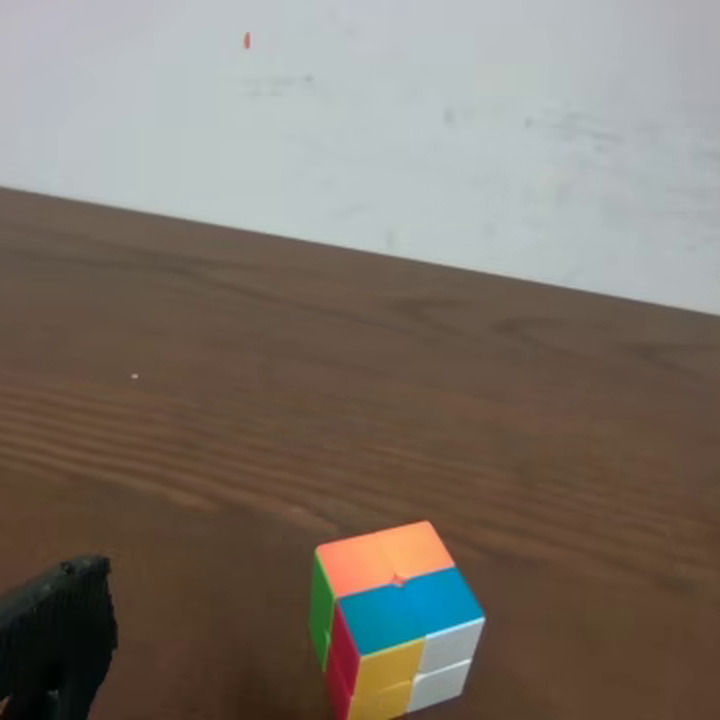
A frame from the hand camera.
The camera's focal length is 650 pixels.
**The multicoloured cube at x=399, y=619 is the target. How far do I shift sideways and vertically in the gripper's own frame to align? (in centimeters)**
Left 0.5 cm, down 10.6 cm

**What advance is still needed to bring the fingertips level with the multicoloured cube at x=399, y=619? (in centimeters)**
~9.1 cm

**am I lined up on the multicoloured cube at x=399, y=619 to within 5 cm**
No

